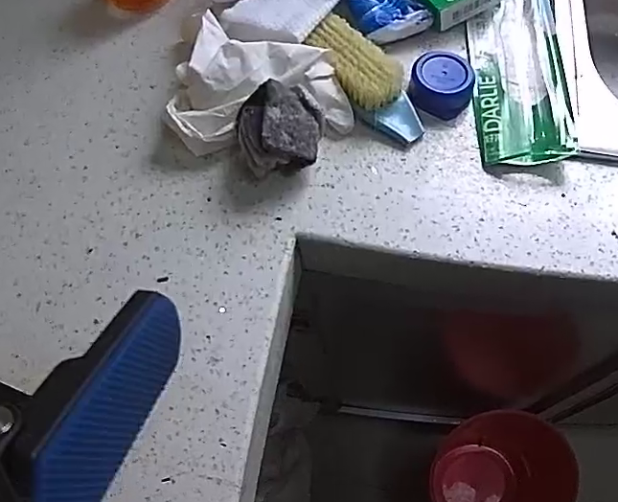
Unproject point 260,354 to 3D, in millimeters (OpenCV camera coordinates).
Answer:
(-27, 56, 313)

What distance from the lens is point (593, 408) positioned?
79.7 cm

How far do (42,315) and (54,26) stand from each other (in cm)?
24.3

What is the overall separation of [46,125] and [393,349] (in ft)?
1.299

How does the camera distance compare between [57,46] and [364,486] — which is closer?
[57,46]

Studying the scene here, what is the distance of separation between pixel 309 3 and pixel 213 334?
231 mm

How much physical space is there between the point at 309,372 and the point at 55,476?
67.9cm

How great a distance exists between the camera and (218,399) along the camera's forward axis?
304 mm

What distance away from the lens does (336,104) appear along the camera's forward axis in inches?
14.20

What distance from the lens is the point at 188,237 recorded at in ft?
1.128

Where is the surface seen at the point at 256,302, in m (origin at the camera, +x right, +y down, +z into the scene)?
(-0.030, 0.029, 0.326)

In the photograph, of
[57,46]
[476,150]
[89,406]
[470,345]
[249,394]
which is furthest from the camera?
[470,345]

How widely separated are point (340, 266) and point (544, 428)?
1.915 feet

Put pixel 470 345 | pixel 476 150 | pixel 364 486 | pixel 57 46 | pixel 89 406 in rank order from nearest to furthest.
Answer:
1. pixel 89 406
2. pixel 476 150
3. pixel 57 46
4. pixel 470 345
5. pixel 364 486

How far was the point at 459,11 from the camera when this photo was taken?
15.16 inches

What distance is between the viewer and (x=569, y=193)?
0.339 meters

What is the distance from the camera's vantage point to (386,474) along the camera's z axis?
3.239ft

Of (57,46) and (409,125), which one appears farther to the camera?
(57,46)

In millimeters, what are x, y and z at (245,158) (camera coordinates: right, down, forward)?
(-38, -53, 342)

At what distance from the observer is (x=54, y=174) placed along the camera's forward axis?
0.366 meters

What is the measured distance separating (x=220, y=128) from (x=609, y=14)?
552 mm

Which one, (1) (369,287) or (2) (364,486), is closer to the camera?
(1) (369,287)

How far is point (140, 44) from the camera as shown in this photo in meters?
0.412
